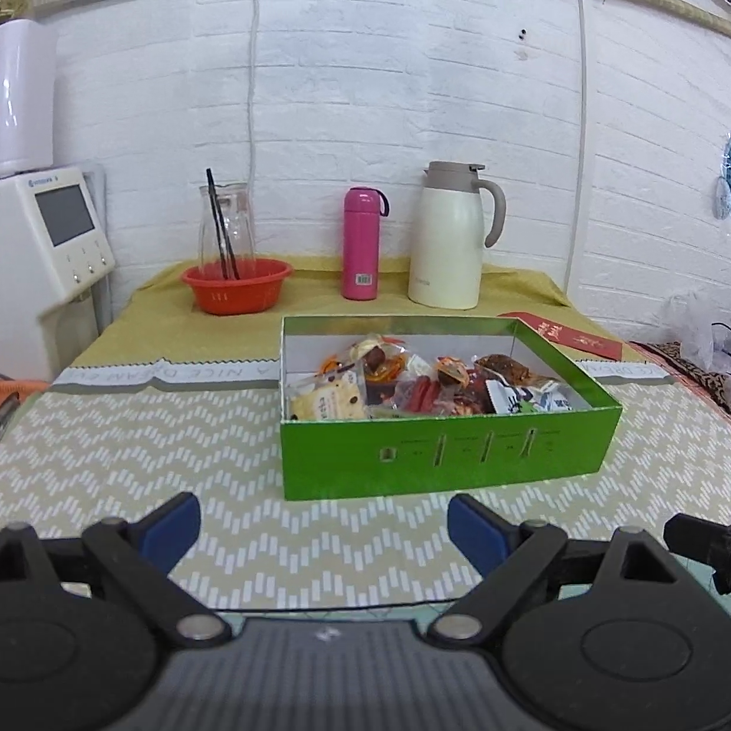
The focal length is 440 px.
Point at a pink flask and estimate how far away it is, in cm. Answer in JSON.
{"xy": [362, 251], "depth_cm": 74.3}
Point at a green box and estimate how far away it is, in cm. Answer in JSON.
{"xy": [442, 454], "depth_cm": 31.0}
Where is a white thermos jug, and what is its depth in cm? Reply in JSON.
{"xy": [451, 236], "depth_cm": 69.8}
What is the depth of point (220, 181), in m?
0.732
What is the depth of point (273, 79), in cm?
64.5
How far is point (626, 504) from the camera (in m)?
0.305
